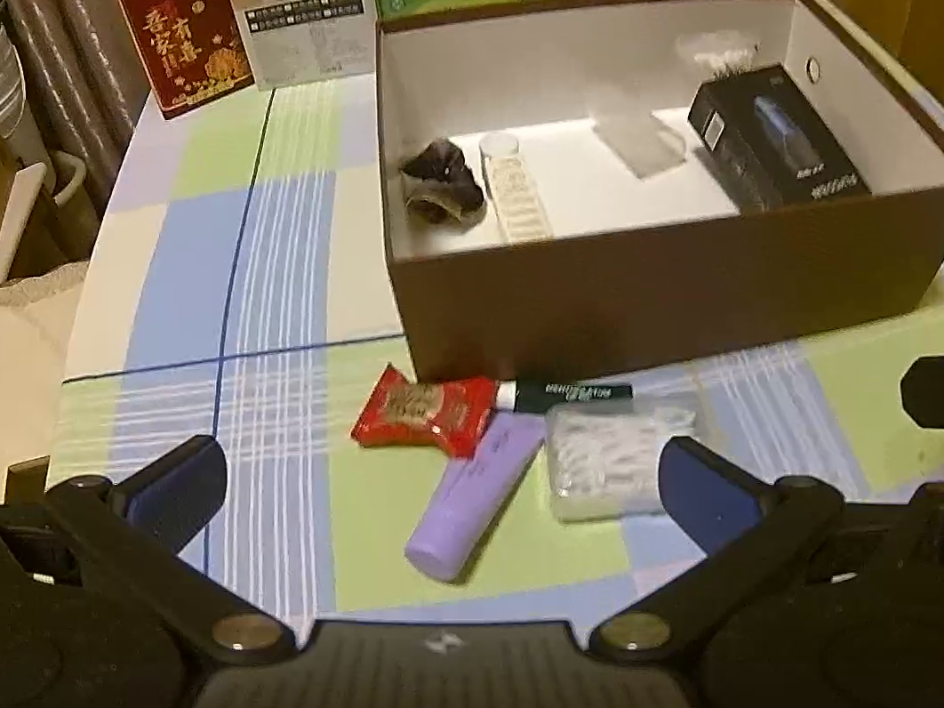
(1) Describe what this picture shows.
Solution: A two-fingered gripper faces a red wrapped packet, a purple tube, a dark tube with a white cap and a clear case of white items, in front of an open brown box holding several things, including a black box.
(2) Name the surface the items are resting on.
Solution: A table with a checked, multicoloured cloth
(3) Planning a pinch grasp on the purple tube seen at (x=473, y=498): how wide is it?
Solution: 3.4 centimetres
